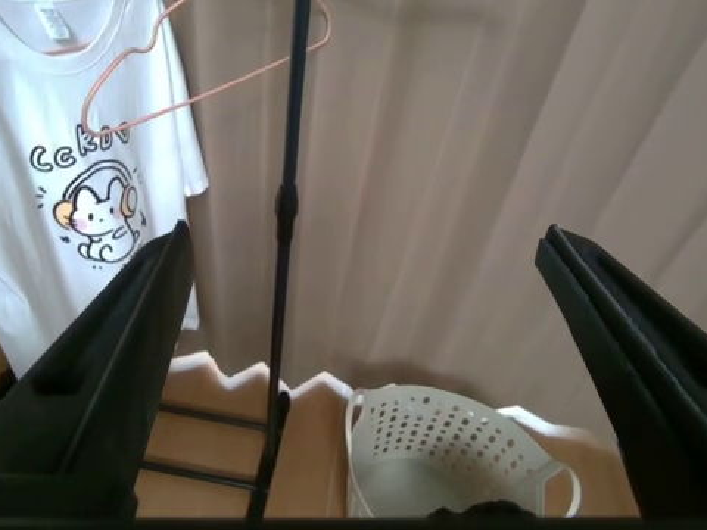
Q: What depth does the camera see the surface at [317, 480] at in cm?
A: Somewhere near 115.3 centimetres.
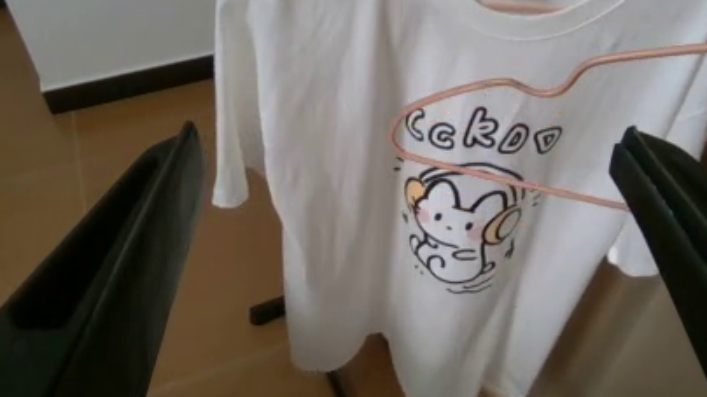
Q: What depth does the camera see the surface at [277, 359] at in cm?
A: Somewhere near 125.6 centimetres.
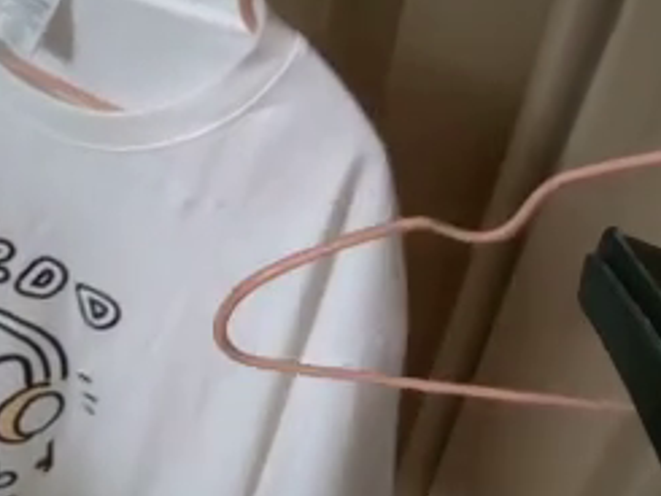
Q: What depth does the camera see the surface at [427, 74] at in cm?
A: Somewhere near 82.8 centimetres.
